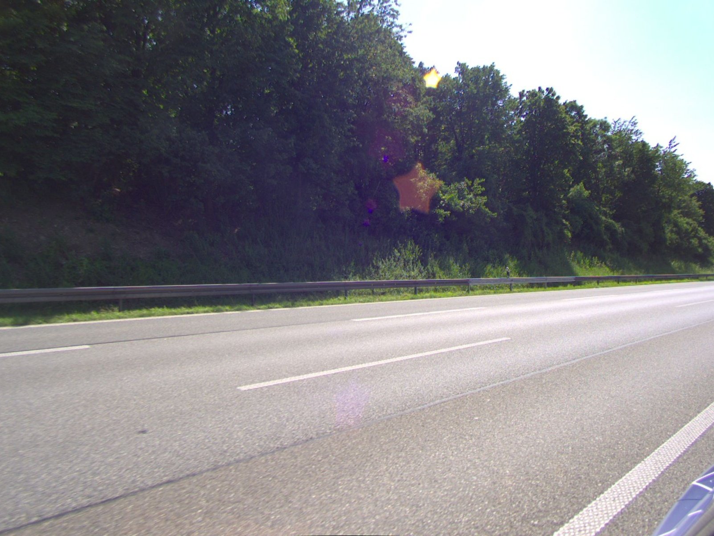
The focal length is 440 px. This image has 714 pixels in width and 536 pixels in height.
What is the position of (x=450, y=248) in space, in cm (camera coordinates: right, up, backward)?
(633, 127, -3008)

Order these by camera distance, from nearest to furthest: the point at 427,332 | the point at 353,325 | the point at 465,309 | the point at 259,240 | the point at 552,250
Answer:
the point at 427,332 < the point at 353,325 < the point at 465,309 < the point at 259,240 < the point at 552,250

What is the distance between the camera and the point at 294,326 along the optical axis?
32.9 feet

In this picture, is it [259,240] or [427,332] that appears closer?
[427,332]

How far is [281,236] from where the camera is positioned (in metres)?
22.5

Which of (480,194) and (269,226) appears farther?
(480,194)

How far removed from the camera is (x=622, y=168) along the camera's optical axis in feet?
173

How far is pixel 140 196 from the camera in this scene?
811 inches

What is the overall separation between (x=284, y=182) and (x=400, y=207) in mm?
8150

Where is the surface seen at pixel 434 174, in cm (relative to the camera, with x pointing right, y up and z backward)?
(535, 616, -3047)

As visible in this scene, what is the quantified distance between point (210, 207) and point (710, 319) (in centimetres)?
1992

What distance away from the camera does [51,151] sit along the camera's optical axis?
1644cm

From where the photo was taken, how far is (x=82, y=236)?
16459mm

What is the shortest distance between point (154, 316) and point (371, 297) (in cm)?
865

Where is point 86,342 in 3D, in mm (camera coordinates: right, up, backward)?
(-4795, -1275, -7794)

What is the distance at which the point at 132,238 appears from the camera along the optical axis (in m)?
17.7

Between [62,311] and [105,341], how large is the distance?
6.56 metres

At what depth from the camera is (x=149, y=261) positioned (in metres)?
16.5

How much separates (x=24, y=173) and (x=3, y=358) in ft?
49.9

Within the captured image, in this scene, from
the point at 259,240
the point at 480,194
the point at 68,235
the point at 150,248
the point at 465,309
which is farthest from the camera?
the point at 480,194

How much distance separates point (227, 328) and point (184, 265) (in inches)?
346

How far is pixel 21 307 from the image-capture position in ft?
41.0

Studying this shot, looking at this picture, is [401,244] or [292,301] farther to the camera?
[401,244]
